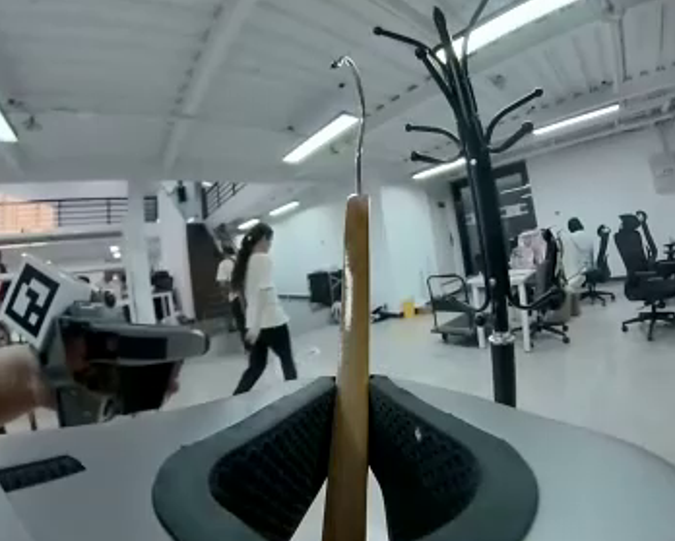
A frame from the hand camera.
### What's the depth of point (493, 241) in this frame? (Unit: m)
roughly 0.535 m

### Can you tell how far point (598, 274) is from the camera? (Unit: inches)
roughly 124.5 in

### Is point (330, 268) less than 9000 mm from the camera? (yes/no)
yes

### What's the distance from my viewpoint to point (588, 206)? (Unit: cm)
roughly 402.1 cm

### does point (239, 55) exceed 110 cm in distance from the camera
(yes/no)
yes

